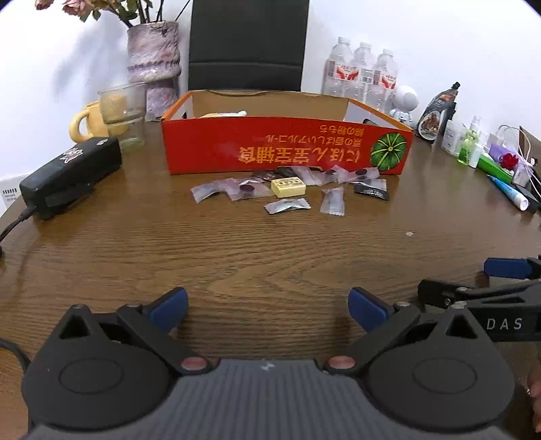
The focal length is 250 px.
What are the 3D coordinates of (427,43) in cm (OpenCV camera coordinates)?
(47.8, -55.6, 49.2)

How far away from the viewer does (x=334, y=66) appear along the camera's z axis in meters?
0.530

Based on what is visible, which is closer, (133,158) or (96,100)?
(133,158)

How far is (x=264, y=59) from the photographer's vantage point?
461 millimetres

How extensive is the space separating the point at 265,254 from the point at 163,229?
0.093 m

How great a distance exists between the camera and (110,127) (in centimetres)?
31.8

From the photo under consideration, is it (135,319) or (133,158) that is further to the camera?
(133,158)

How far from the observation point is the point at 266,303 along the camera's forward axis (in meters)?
0.159

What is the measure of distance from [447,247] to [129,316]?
27.5 cm

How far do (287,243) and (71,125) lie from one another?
0.453 m

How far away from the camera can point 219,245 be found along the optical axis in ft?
0.653

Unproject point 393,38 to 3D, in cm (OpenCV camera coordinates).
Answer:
(35.2, -53.4, 50.0)

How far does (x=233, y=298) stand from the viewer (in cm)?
16.1

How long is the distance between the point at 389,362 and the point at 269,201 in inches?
8.25

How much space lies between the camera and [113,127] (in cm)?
31.8

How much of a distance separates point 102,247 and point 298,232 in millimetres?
173

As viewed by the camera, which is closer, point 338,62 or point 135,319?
point 135,319

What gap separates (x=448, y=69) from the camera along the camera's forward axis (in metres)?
0.536

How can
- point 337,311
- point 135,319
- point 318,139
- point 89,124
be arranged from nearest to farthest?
1. point 135,319
2. point 337,311
3. point 318,139
4. point 89,124

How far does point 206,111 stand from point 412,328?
0.483m

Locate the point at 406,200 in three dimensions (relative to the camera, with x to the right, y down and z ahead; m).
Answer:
(0.170, -0.034, 0.281)

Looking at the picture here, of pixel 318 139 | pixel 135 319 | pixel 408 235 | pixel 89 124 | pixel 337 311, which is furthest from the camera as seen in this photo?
pixel 89 124

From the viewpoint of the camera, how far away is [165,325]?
0.351 feet
